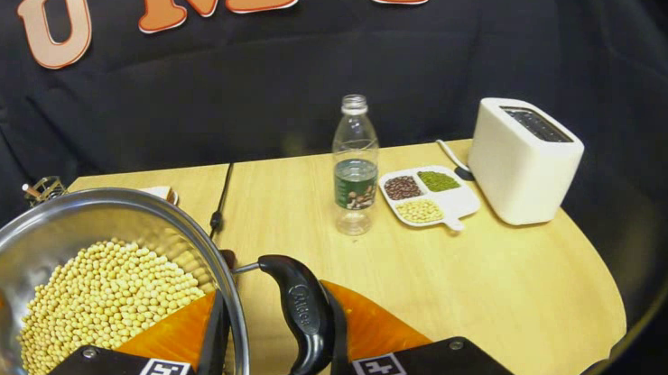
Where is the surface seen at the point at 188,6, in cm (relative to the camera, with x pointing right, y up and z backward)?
(-29.8, 45.4, -45.6)

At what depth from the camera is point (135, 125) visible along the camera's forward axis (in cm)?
61.8

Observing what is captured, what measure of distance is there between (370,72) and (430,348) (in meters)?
0.694

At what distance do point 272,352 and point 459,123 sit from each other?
0.798m

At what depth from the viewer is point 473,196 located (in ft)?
1.621

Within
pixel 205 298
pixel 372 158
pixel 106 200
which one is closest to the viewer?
pixel 205 298

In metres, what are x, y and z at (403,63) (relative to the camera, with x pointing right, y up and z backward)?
(0.190, 0.343, -0.655)

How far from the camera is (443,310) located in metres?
0.328

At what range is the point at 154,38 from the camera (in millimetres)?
485

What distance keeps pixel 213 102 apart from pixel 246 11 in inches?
10.54

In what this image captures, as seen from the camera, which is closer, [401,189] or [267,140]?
[401,189]

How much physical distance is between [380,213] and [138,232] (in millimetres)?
395

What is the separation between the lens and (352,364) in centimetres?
7.5

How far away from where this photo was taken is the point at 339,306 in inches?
4.63

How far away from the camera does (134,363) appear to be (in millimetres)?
56

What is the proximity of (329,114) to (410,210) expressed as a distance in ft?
1.235

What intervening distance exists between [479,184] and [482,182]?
0.012 meters

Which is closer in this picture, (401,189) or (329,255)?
(329,255)

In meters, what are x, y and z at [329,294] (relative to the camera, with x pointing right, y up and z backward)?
(0.000, -0.058, -0.129)

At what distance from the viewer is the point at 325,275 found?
15.42 inches

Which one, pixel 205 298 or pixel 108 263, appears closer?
pixel 205 298

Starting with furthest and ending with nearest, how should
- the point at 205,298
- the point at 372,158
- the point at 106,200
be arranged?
the point at 372,158 → the point at 106,200 → the point at 205,298

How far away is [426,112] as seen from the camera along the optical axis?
0.751 meters
